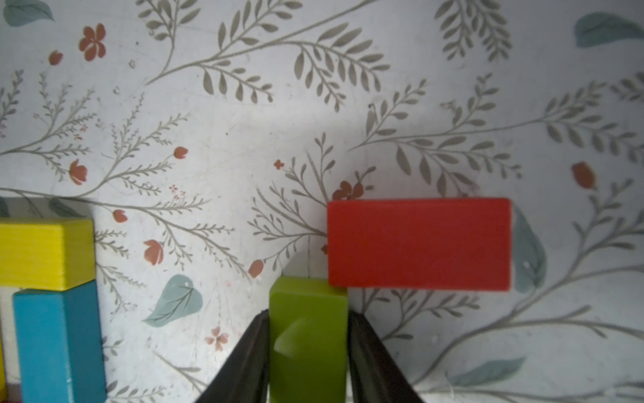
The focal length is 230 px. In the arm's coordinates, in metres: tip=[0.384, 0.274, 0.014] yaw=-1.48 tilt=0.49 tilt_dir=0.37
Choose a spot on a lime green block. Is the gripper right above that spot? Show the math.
Lime green block: at (308, 348)
Spot straight below the gripper: (314, 326)
Gap right in the image ≈ 0.000 m
Gap up in the image ≈ -0.002 m
Image right, in the arm's axes = (cos(yaw), sin(yaw)) = (cos(-1.48), sin(-1.48)) = (0.091, -0.996)
Image up, in the arm's axes = (-sin(yaw), cos(yaw)) = (0.996, 0.091)
Move = gap right × image right + gap up × image up = 0.000 × (0.091, -0.996) + (-0.002) × (0.996, 0.091) = (-0.002, 0.000) m
New position = tip + move = (0.384, 0.274) + (-0.002, 0.000) = (0.382, 0.274) m
Distance to move = √((-0.002)² + 0.000²) = 0.002 m
Lined up (within 0.02 m)? 0.002 < 0.02, so yes
